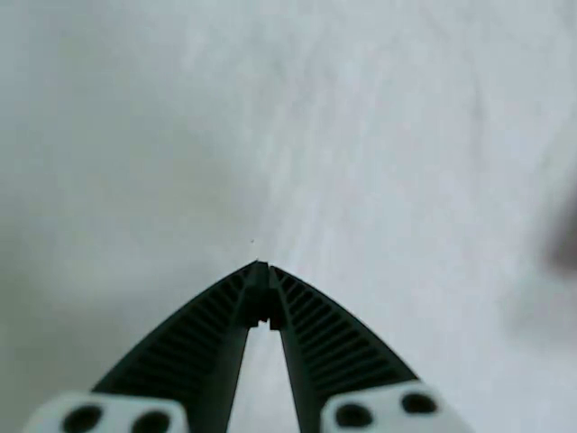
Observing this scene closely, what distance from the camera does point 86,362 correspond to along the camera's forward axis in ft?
0.541

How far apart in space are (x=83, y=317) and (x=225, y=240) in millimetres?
66

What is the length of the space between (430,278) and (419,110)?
0.194ft

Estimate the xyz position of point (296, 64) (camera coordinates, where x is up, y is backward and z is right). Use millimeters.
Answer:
(52, -141, 3)

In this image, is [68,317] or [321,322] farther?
[68,317]

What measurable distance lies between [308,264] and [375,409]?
0.079 metres

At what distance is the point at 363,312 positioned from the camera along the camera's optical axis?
0.495 ft

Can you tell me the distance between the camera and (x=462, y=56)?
0.445 ft

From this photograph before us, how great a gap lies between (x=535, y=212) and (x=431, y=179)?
0.037m

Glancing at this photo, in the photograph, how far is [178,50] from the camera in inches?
5.69

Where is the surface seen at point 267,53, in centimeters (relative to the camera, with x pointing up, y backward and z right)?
(5.6, -14.2, -0.7)

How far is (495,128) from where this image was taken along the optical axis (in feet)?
0.452

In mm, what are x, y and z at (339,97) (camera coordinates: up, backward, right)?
(41, -141, 18)

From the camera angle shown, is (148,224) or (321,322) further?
(148,224)

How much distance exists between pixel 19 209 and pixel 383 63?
5.77 inches

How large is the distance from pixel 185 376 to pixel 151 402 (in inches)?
0.42

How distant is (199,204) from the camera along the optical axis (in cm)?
15.1

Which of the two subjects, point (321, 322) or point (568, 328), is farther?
point (568, 328)

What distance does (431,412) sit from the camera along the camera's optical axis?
0.075 meters

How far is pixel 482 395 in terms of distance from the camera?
0.495 ft

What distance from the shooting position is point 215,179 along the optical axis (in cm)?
15.0
